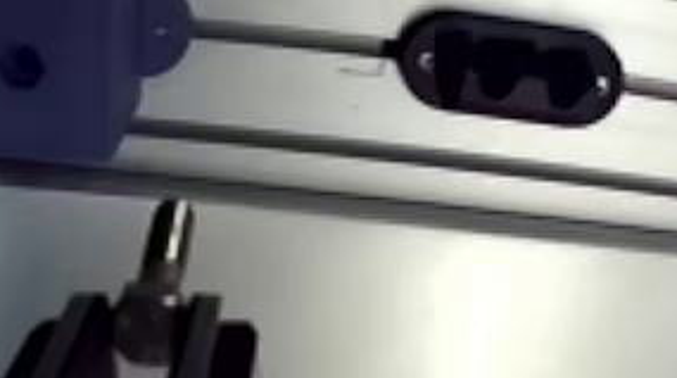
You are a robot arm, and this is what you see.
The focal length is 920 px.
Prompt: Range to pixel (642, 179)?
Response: 44.2 centimeters

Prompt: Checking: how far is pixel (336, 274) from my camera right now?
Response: 44.4 centimeters

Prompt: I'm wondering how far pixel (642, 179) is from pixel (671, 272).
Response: 5.1 centimeters

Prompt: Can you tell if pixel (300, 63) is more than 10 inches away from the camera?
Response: yes

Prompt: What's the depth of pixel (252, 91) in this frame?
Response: 41.3 centimeters

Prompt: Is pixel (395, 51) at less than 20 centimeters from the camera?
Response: no

